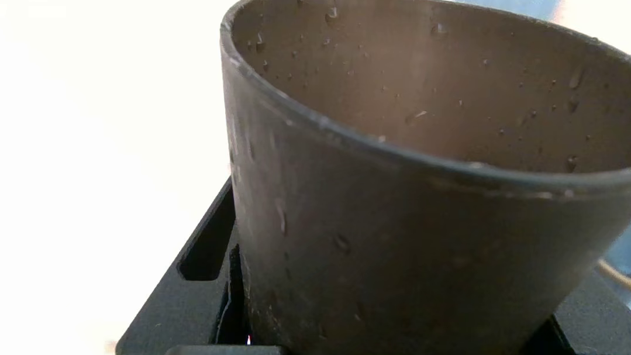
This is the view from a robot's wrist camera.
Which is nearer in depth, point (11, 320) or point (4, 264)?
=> Point (11, 320).
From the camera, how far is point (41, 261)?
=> About 29.9 centimeters.
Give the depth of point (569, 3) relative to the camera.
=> About 90.2 centimeters.
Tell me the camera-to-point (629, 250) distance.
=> About 56.8 centimeters.
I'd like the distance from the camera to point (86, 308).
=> About 26.5 centimeters.
